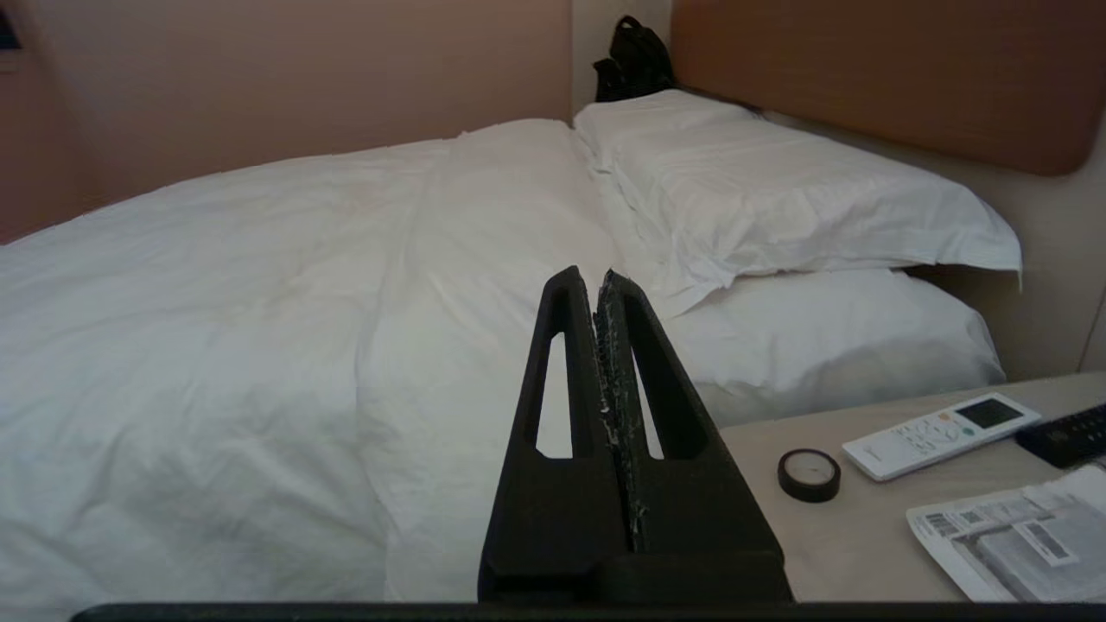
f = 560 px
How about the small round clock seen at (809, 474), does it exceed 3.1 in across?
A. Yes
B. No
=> B
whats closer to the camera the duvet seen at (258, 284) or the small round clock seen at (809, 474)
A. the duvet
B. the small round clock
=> B
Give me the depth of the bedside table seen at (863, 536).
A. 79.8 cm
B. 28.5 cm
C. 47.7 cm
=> C
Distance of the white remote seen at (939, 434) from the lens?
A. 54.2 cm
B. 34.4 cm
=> A
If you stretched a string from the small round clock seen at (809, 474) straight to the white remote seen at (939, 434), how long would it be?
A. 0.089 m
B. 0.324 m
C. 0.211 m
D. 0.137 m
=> D
